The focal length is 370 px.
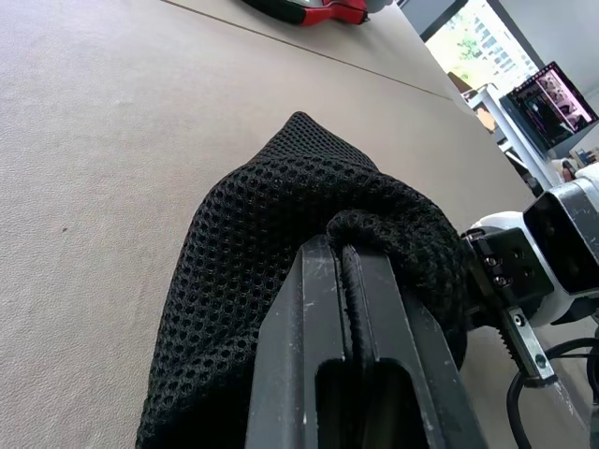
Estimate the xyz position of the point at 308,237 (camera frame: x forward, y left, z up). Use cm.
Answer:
(10.2, -0.2, -0.3)

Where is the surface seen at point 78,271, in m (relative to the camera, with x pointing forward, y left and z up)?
(0.114, 0.069, -0.014)

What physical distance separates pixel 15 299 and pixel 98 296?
21 millimetres

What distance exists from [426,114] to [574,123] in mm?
1372

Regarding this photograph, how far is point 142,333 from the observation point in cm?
11.1

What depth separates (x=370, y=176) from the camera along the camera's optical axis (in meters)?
0.10

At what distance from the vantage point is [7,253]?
0.347 ft

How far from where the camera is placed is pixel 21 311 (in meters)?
0.10

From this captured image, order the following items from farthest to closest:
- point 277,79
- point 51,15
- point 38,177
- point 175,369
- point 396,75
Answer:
point 396,75
point 277,79
point 51,15
point 38,177
point 175,369

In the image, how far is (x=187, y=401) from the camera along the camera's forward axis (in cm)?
8.3

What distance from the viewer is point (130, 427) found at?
96mm

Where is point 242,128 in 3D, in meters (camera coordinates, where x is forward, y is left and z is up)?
(0.202, 0.031, 0.054)

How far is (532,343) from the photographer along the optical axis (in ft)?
0.55

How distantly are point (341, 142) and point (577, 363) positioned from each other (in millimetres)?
313

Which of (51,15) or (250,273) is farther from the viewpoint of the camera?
(51,15)

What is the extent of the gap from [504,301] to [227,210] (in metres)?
0.15

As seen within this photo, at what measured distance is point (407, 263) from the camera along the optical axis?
0.246ft

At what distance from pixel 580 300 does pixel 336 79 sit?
0.24 meters

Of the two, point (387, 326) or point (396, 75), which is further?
point (396, 75)

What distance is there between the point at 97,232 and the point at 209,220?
0.04m

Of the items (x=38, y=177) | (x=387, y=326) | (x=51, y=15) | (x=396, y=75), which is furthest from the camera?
(x=396, y=75)

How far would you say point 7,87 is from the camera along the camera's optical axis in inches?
5.26
